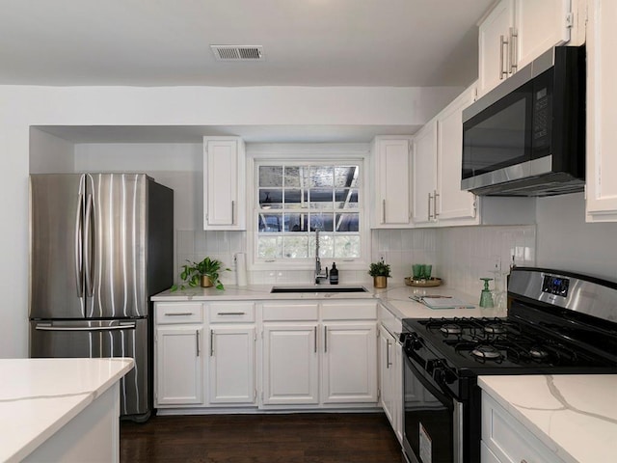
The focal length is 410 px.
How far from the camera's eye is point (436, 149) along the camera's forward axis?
106 inches

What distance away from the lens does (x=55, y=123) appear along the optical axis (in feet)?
9.86

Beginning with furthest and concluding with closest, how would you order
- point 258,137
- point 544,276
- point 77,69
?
point 258,137, point 77,69, point 544,276

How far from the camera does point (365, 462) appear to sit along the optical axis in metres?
2.43

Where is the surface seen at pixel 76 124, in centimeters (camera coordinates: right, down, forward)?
(-171, -79, 301)

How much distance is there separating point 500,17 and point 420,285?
6.85ft

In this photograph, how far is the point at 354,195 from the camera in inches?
148

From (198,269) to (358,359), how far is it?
1.50 metres

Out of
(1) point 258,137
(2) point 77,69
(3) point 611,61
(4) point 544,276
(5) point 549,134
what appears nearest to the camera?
(3) point 611,61

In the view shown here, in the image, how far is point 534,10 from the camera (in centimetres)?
158

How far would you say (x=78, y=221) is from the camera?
2910 mm

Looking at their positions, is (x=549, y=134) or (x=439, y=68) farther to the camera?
(x=439, y=68)

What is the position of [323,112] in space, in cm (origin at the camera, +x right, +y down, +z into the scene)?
(11, -88, 303)

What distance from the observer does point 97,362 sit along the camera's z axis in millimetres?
1529

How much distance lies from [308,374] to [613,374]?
203cm

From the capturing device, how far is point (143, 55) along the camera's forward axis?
2.49 m

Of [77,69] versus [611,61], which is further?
[77,69]

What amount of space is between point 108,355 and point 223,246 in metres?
1.24

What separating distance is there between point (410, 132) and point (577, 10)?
1906 millimetres

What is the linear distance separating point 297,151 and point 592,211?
2702 mm

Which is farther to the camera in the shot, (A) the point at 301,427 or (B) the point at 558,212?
(A) the point at 301,427

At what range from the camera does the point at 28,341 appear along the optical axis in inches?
117

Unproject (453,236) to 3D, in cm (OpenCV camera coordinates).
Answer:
(119, 4, 334)
